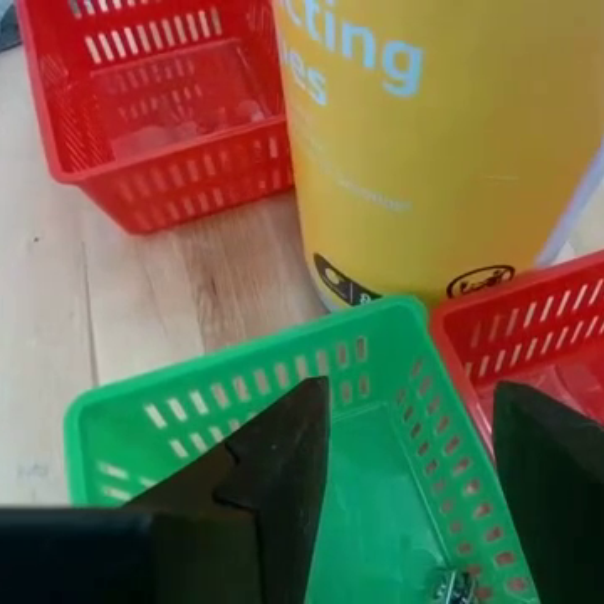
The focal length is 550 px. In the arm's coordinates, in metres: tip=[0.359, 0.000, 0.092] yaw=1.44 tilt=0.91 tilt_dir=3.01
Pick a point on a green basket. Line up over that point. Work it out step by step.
Green basket: at (368, 462)
Where the gripper would land: (387, 502)
Offset right in the picture ≈ -0.007 m
Offset up in the picture ≈ 0.015 m
Picture right, in the arm's axes = (cos(yaw), sin(yaw)) = (cos(1.44), sin(1.44)) = (0.130, 0.991)
Picture up, in the arm's axes = (-sin(yaw), cos(yaw)) = (-0.991, 0.130)
Move = offset right · picture right + offset up · picture up = -0.007 · (0.130, 0.991) + 0.015 · (-0.991, 0.130) = (-0.016, -0.005) m
New position = tip + move = (0.359, 0.000) + (-0.016, -0.005) = (0.343, -0.005) m
Distance to move = √((-0.016)² + (-0.005)²) = 0.017 m
Lined up before moving (within 0.02 m)? 0.017 < 0.02, so yes
